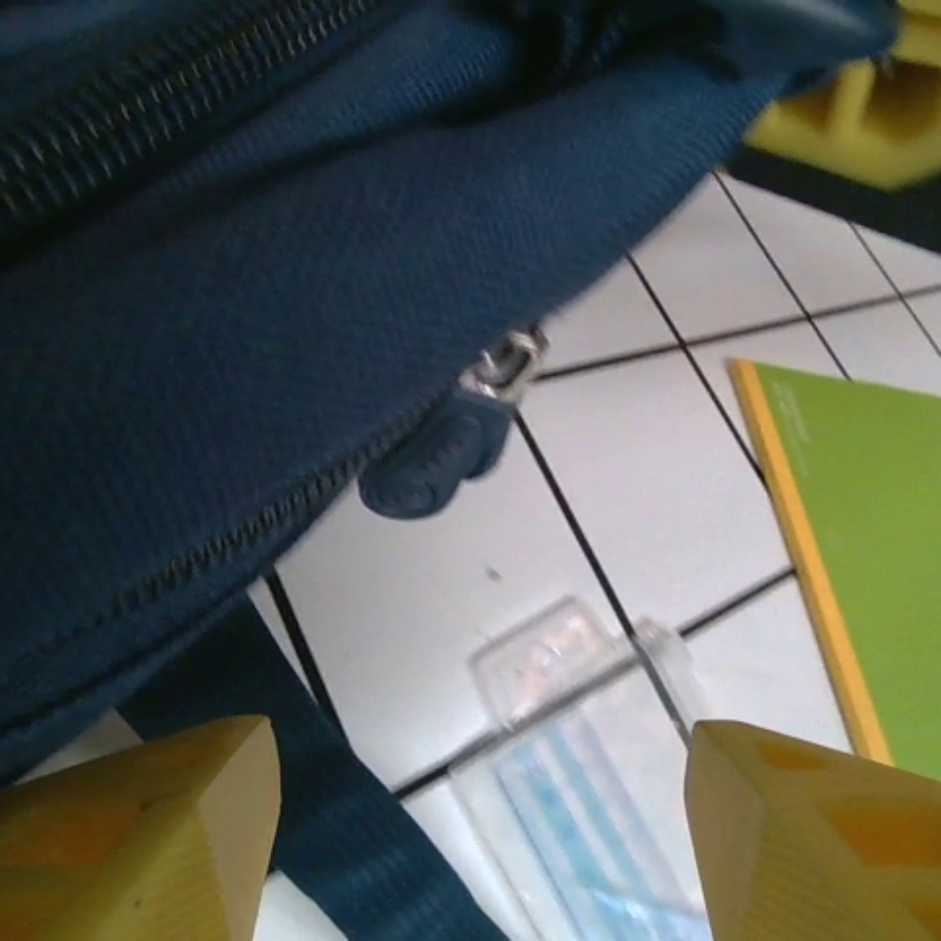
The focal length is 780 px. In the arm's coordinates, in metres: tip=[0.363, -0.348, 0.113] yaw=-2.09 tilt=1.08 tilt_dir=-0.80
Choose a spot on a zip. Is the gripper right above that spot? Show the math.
Zip: pixel (171, 99)
Where the gripper would land: (267, 841)
Gap right in the image ≈ -0.049 m
Gap up in the image ≈ 0.028 m
Image right, in the arm's axes = (cos(yaw), sin(yaw)) = (cos(-2.09), sin(-2.09)) = (-0.496, -0.868)
Image up, in the arm's axes = (-sin(yaw), cos(yaw)) = (0.868, -0.496)
Move = gap right × image right + gap up × image up = -0.049 × (-0.496, -0.868) + 0.028 × (0.868, -0.496) = (0.049, 0.029) m
Goal = tip + move = (0.363, -0.348) + (0.049, 0.029) = (0.412, -0.319) m
Distance to move = √(0.049² + 0.029²) = 0.057 m
Lined up (within 0.02 m)? 0.057 ≥ 0.02, so no
